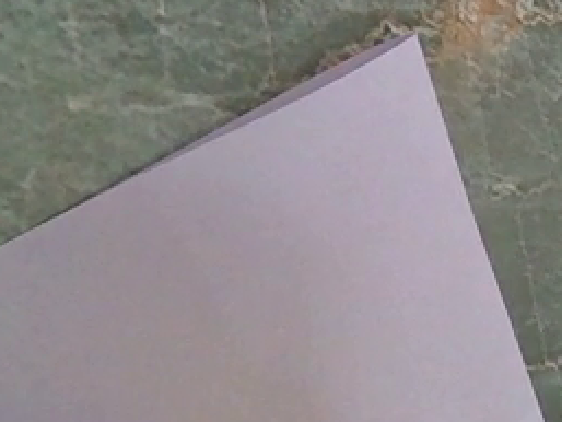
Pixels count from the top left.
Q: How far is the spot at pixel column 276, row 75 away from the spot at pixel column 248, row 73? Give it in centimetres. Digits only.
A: 0.3
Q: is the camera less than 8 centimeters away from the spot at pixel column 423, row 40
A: nope
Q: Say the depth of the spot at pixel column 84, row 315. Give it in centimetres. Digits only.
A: 7.6
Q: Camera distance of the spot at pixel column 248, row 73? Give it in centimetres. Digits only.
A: 8.6
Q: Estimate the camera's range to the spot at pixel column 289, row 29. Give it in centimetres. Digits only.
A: 8.9
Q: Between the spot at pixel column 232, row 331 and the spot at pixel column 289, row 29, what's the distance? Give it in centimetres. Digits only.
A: 3.1
